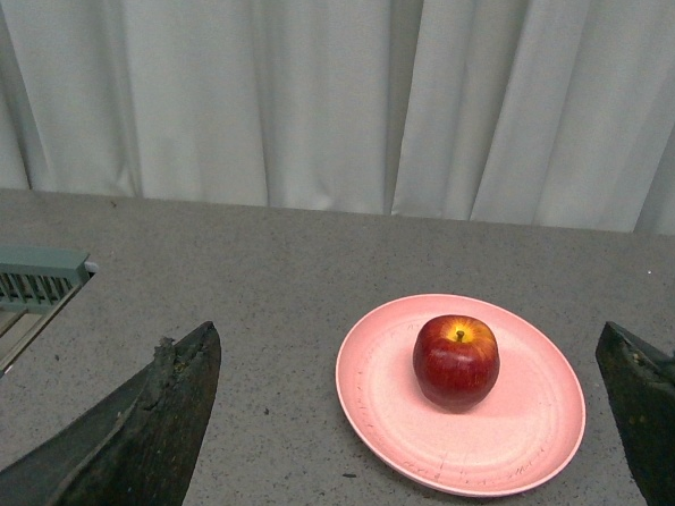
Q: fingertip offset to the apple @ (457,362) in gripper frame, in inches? Right 2.8 inches / down 7.9 inches / forward 8.0 inches
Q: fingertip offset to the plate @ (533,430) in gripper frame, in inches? Right 5.6 inches / down 10.6 inches / forward 7.4 inches
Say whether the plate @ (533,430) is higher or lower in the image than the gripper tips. Lower
